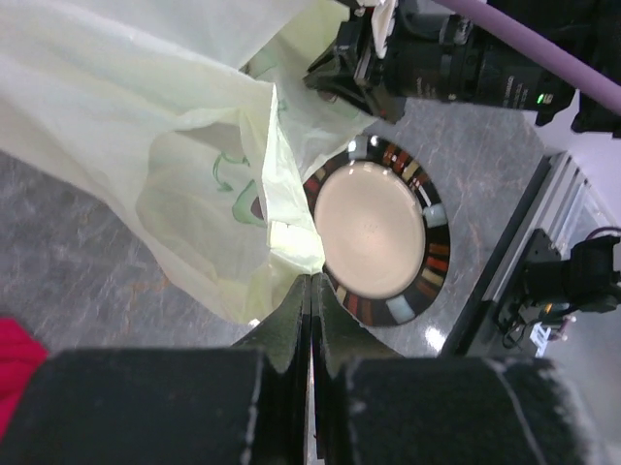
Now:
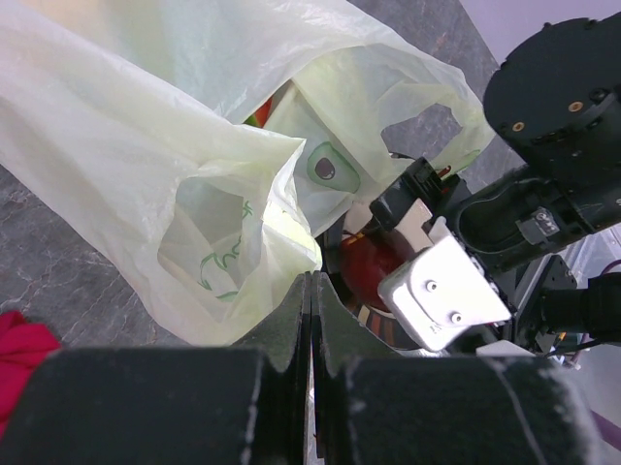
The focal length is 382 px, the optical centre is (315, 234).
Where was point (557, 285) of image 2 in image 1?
[540, 258]
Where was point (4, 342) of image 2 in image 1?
out of view
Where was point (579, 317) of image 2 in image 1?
[561, 287]
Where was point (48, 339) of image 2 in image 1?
[17, 332]
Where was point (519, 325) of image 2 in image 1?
[502, 300]
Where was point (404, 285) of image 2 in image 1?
moved
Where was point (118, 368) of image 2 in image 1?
on the gripper
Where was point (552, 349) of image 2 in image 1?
[538, 323]
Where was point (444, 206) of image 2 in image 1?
moved
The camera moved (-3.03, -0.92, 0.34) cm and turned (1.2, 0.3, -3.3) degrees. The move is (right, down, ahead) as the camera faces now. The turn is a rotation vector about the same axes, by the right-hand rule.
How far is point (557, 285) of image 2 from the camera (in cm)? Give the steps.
Match in image 1: (540, 258)
Lens distortion: small
With the camera's turn undone = (540, 258) rotated by (-1.2, -0.3, 3.3) degrees = (536, 279)
Shift in x = 536 - 557 = -21 px
Pixels from centre = 536 - 315 = 221 px
Depth = (focal length × move right - pixels from centre × move ahead) / shift = (382 × (-3.03) - 221 × 0.34) / (-21) = (-1157.46 - 75.14) / (-21) = -1232.6 / (-21) = 58.7 cm
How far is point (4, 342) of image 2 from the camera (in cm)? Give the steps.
Match in image 1: out of view, so can't triangulate
Estimated depth ≈ 24.7 cm
